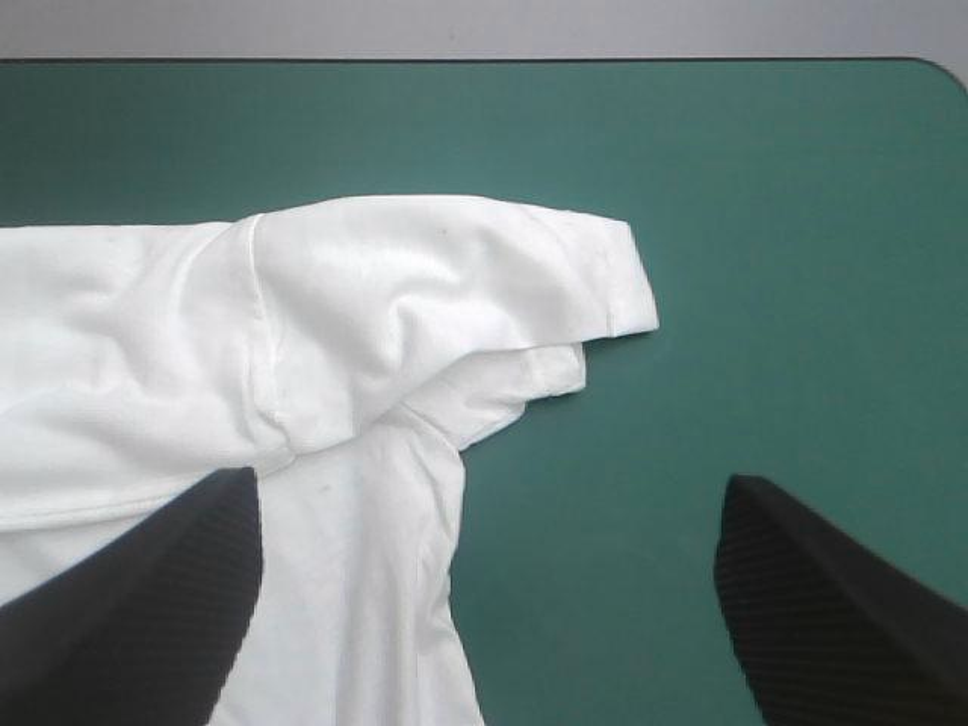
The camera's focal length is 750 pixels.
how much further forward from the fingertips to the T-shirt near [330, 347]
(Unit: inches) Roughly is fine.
7 in
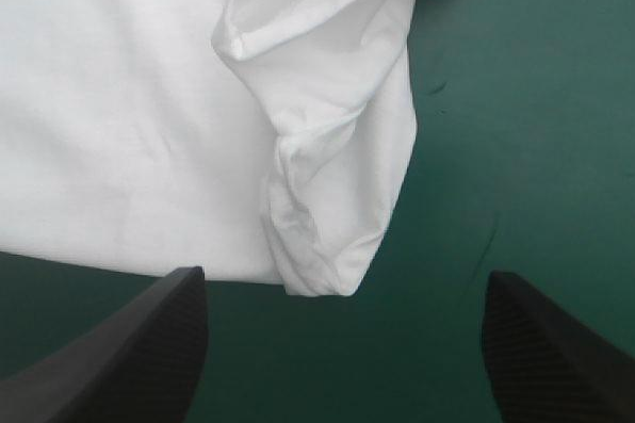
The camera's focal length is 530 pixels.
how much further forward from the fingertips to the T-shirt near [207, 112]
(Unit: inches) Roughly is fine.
5 in
